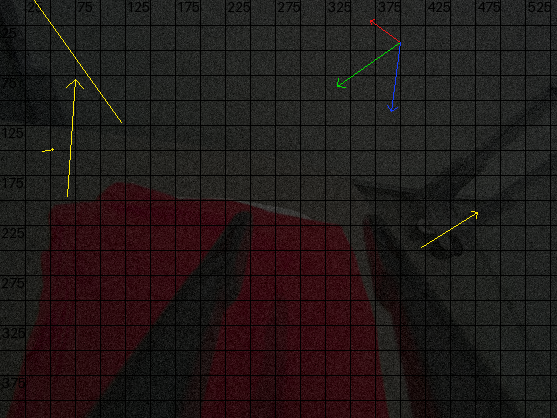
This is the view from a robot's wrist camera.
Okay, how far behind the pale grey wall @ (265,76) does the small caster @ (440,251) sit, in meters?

0.180 m

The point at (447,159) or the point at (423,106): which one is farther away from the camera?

the point at (447,159)

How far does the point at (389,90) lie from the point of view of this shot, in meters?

0.601 m

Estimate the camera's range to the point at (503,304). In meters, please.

0.707 m

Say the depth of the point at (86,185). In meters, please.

0.248 m

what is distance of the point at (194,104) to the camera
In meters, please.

0.578 m

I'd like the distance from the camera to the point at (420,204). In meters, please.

0.833 m

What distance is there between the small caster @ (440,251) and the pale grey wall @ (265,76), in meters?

0.617 m

